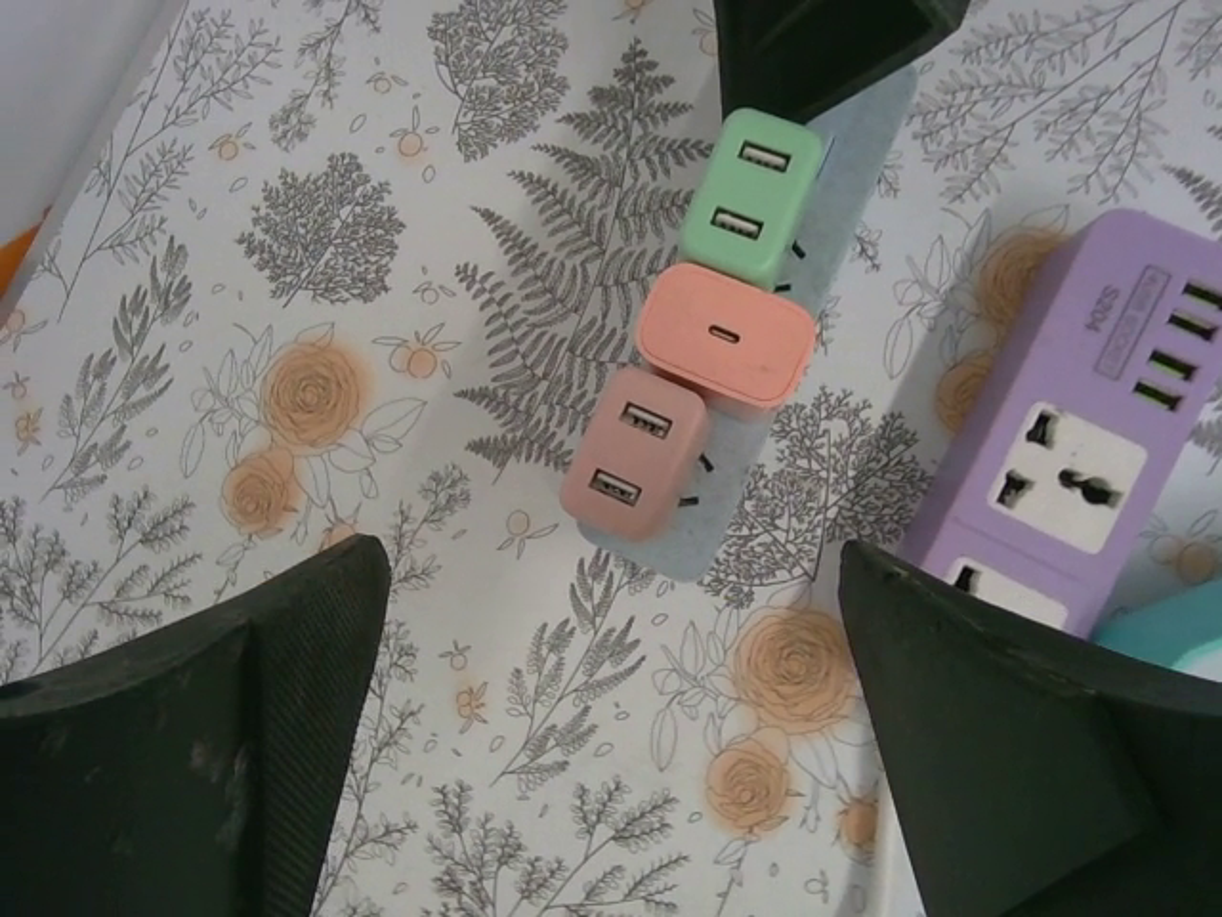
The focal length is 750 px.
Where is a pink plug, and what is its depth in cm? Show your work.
Location: (636, 449)
Edge pixels: (603, 534), (670, 382)
Size in the image = √((670 − 603)² + (534 − 382)²) = 166 px
Actual size ≈ 4.1 cm
Depth = focal length × actual size / size in the image = 750 × 4.1 / 166 = 18.5 cm
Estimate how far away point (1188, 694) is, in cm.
7.2
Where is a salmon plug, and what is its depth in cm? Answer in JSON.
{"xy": [726, 335], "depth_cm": 18.8}
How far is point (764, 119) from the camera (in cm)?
18.4
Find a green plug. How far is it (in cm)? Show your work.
Location: (751, 199)
Edge pixels: (722, 272), (781, 118)
Size in the image = √((781 − 722)² + (272 − 118)²) = 165 px
Actual size ≈ 4.1 cm
Depth = focal length × actual size / size in the image = 750 × 4.1 / 165 = 18.6 cm
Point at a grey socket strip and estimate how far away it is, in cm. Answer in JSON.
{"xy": [665, 554], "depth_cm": 22.7}
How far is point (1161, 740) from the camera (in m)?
0.061
